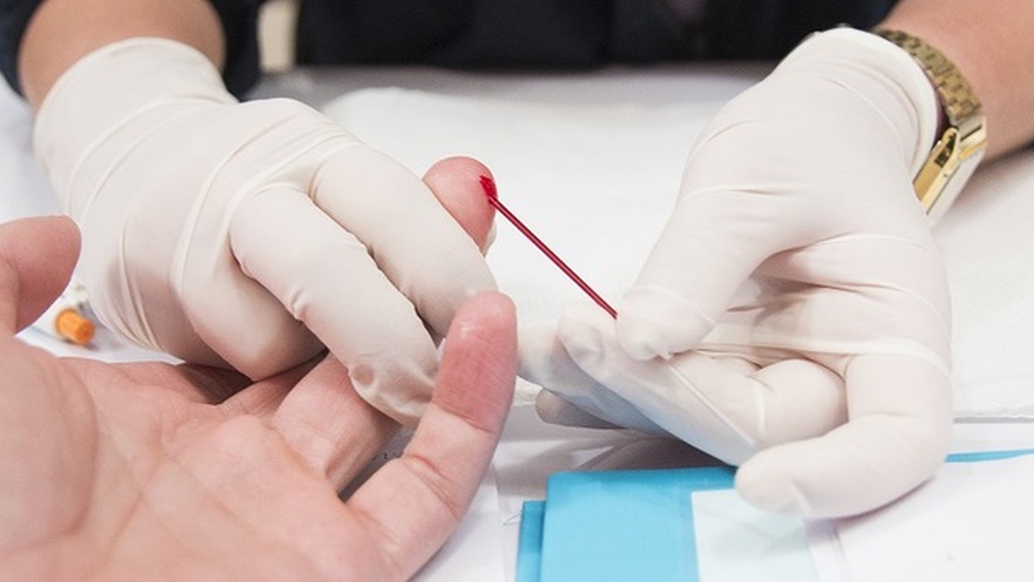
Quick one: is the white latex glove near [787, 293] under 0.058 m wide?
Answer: Nope.
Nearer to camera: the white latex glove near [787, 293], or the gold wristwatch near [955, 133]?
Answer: The white latex glove.
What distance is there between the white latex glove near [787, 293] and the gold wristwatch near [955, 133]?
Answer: 0.143 m.
